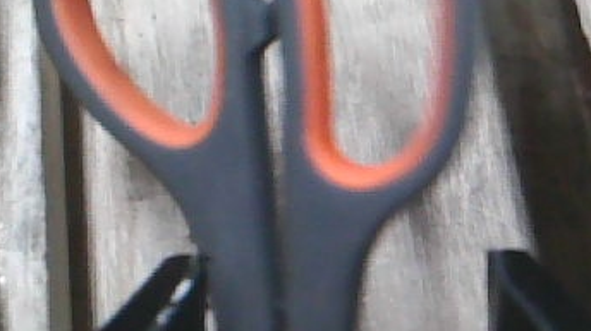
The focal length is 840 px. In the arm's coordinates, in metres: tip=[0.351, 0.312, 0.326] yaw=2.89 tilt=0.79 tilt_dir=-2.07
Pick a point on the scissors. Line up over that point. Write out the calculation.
Scissors: at (249, 206)
Going straight down, the gripper lands at: (348, 318)
Gap right in the image ≈ -0.015 m
Gap up in the image ≈ 0.017 m
Image right, in the arm's axes = (cos(yaw), sin(yaw)) = (cos(2.89), sin(2.89)) = (-0.969, 0.249)
Image up, in the arm's axes = (-sin(yaw), cos(yaw)) = (-0.249, -0.969)
Move = gap right × image right + gap up × image up = -0.015 × (-0.969, 0.249) + 0.017 × (-0.249, -0.969) = (0.010, -0.020) m
Target = tip + move = (0.351, 0.312) + (0.010, -0.020) = (0.361, 0.292) m
Distance to move = √(0.010² + (-0.020)²) = 0.022 m
Lined up already (within 0.02 m)? 0.022 ≥ 0.02, so no
